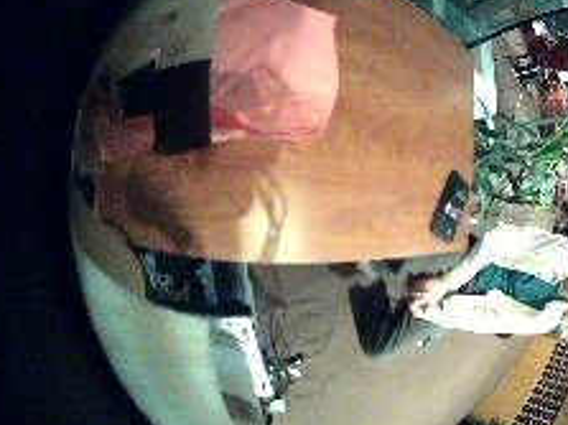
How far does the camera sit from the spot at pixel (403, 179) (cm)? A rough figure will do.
28 centimetres.
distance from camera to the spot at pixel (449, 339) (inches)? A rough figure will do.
47 inches.
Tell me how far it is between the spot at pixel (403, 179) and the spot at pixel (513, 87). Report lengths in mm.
3205 millimetres.
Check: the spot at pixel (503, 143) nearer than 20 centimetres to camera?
Nope.
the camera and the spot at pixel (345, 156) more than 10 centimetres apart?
Yep.
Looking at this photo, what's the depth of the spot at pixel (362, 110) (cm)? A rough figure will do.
27 centimetres.
